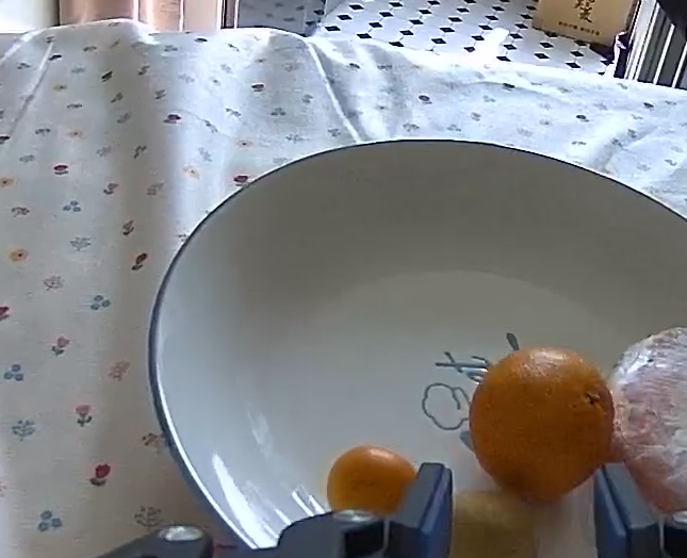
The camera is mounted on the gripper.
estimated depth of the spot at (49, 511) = 8.4 inches
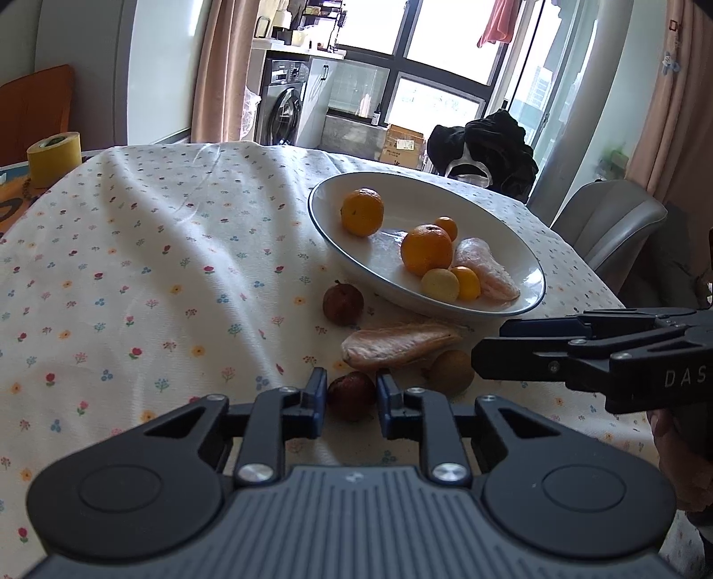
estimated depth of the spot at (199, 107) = 35.8 inches
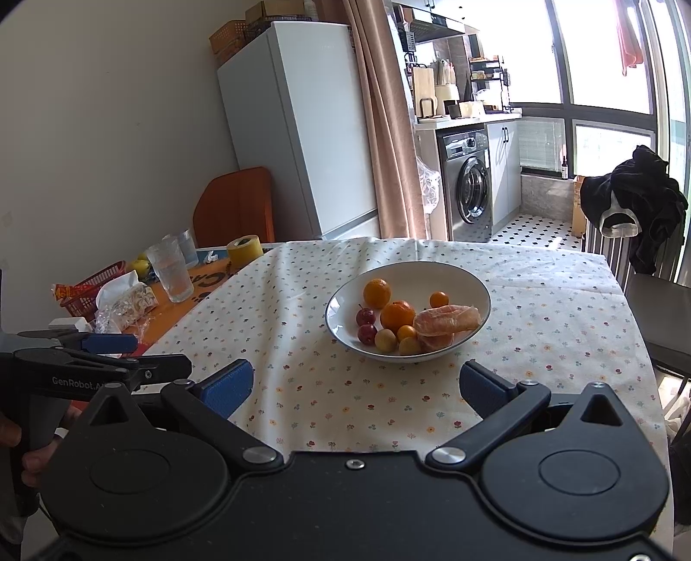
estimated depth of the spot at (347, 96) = 45.0 inches
